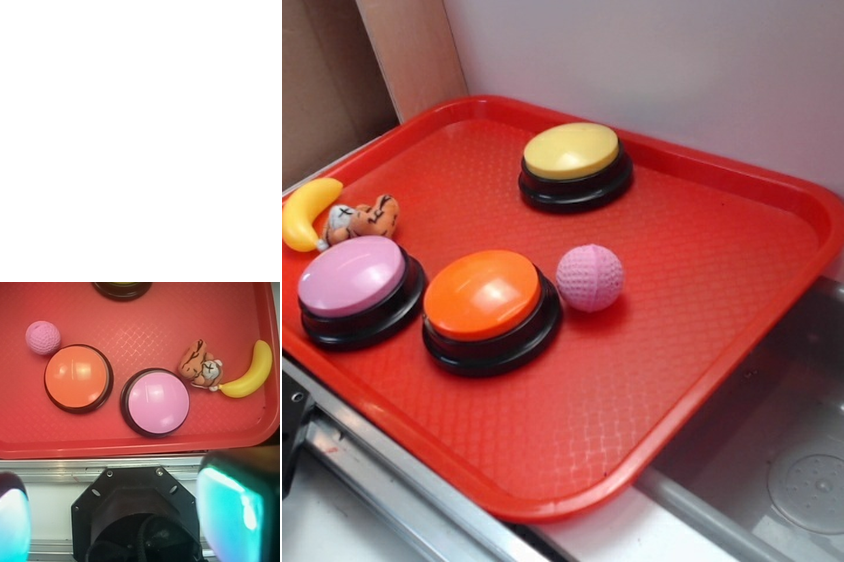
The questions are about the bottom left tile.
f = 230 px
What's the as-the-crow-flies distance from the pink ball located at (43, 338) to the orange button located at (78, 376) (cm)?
6.0 centimetres

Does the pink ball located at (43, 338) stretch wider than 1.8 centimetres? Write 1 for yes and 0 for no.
1

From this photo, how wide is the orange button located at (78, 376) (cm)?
7.9 centimetres

